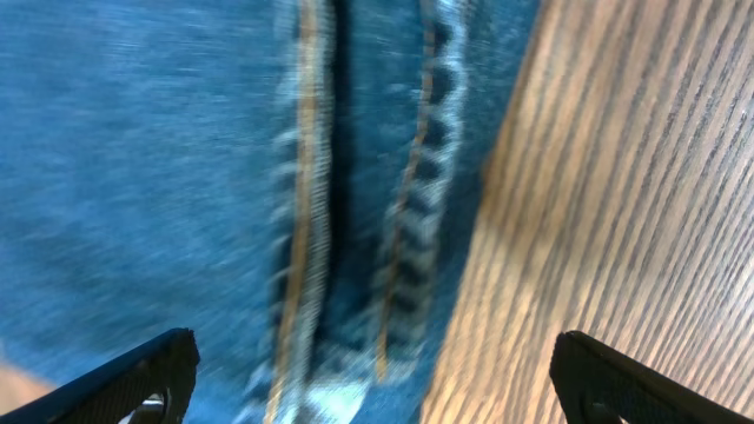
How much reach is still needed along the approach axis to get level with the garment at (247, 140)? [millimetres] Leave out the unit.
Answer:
46
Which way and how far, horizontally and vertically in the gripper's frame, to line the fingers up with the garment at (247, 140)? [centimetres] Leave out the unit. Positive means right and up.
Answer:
-4.0, 4.1
